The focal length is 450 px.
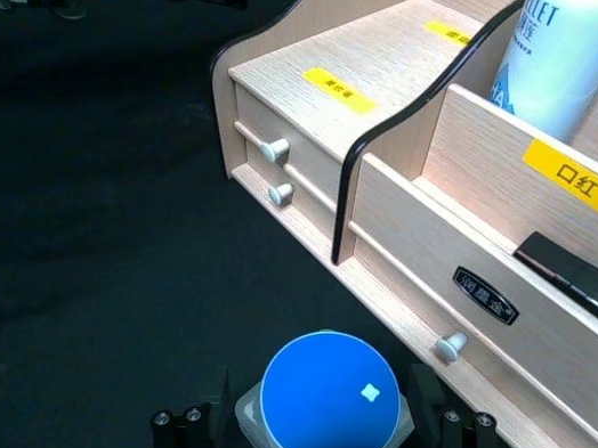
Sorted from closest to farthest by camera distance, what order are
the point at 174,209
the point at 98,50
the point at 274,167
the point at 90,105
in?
the point at 274,167 < the point at 174,209 < the point at 90,105 < the point at 98,50

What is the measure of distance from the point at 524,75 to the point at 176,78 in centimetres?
30.8

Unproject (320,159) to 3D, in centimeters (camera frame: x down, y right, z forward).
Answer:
(-3.4, 1.1, 23.6)

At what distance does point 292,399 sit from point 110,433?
103 millimetres

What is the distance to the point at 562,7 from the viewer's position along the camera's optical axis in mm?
173

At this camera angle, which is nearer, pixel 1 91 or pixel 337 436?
pixel 337 436

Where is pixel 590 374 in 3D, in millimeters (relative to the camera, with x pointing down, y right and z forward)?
(54, 105, 159)

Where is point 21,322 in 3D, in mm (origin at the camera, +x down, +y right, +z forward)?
(55, -157, 249)

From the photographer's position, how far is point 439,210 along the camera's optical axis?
0.185 metres

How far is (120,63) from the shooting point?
0.427 meters

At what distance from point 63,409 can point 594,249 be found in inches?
10.25

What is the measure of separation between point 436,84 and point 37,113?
32.7cm

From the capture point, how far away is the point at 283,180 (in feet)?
0.945

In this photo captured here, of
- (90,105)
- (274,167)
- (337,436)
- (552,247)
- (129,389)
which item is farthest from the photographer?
(90,105)

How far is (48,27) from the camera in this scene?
0.470 meters

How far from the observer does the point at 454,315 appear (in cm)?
20.5

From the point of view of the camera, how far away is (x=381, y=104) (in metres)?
0.246

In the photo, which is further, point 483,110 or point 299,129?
point 299,129

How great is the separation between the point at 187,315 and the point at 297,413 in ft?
0.360

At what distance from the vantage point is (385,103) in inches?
9.69

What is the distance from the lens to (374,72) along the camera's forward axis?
0.266 m

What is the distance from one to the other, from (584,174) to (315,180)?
0.128 meters

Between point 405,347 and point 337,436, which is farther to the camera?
point 405,347
